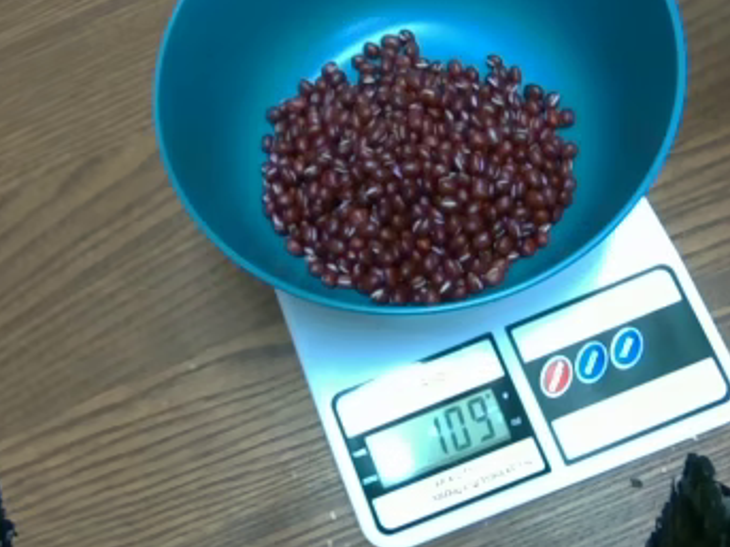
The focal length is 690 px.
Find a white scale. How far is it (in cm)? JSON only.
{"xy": [492, 401], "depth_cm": 26.4}
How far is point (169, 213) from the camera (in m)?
0.332
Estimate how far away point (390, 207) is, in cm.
25.4
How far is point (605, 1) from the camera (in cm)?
24.0
